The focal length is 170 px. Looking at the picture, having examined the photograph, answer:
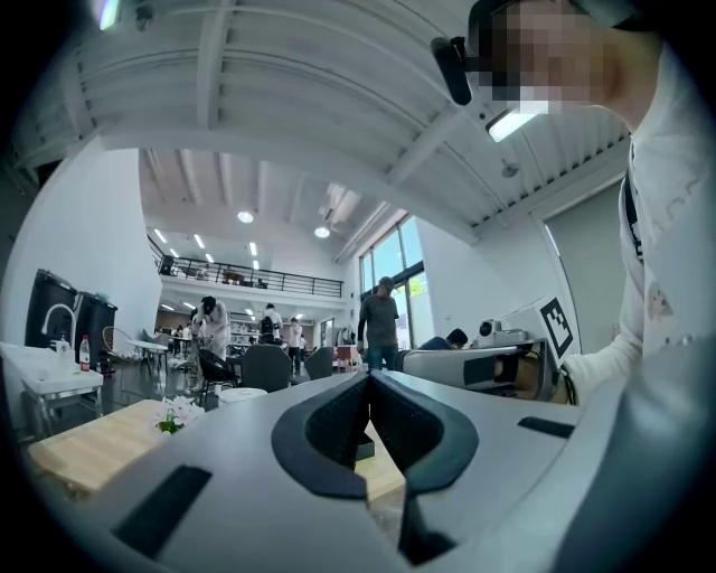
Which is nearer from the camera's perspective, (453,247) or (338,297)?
(453,247)

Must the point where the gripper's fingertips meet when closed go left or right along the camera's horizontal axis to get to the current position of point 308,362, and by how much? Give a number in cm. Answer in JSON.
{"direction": "left", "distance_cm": 57.2}

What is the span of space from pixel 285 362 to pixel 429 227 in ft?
12.711

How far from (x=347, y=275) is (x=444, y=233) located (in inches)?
173.93

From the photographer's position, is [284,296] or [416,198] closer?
[416,198]

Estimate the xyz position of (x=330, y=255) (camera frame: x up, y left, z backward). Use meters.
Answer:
(1.327, 1.297, -7.023)

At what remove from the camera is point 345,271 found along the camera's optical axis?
714.8cm

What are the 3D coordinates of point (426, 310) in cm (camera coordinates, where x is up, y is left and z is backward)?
(-57.6, -159.5, -393.9)

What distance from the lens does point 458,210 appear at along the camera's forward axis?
2295 millimetres

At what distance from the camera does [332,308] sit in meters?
6.547

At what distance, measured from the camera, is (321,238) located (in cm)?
693.0

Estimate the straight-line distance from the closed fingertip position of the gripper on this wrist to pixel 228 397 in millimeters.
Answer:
488

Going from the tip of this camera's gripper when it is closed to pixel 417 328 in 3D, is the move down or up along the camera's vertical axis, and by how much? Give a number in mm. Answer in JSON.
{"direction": "down", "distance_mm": 1004}

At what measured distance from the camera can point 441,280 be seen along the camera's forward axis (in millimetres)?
3336

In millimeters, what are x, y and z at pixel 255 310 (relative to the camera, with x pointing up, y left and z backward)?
(-852, 3804, -5491)

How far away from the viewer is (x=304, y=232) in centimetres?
663.3

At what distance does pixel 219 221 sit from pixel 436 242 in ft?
24.423

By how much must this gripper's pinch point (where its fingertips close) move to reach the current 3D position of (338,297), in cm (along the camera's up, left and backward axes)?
(-36.0, 93.2, -667.9)

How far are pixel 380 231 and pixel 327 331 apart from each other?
449.3 cm

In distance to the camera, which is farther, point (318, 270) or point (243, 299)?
point (318, 270)

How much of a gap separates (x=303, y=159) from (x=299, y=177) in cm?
409.9

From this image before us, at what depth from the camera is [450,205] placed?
7.204 ft

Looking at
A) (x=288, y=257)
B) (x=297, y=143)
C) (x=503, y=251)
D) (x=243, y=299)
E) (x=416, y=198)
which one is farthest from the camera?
(x=288, y=257)

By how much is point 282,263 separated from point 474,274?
19.933 feet

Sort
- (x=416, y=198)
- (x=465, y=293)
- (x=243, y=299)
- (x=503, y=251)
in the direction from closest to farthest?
(x=416, y=198) → (x=503, y=251) → (x=465, y=293) → (x=243, y=299)

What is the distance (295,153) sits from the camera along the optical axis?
1.196 meters

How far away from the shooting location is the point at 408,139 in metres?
1.328
